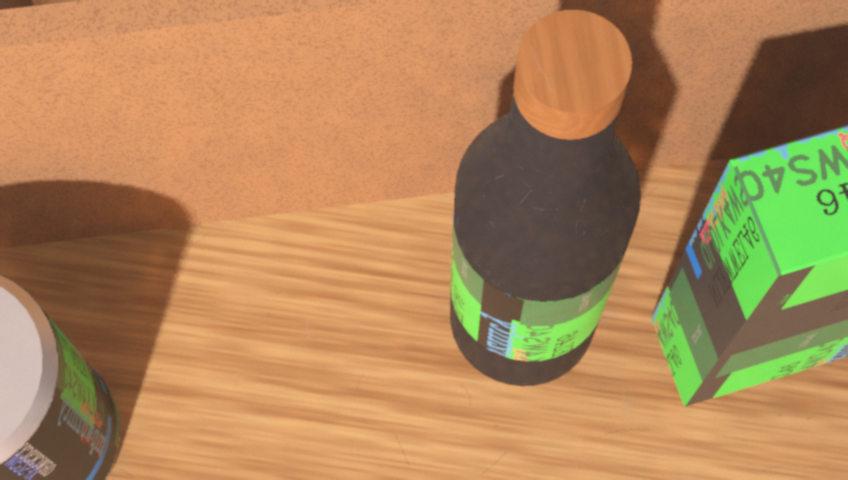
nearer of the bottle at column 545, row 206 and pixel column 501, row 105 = the bottle at column 545, row 206
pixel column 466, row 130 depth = 0.556 meters
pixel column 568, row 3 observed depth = 0.471 meters
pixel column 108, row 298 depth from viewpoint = 0.600 meters
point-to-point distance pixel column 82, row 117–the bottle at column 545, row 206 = 0.174 meters
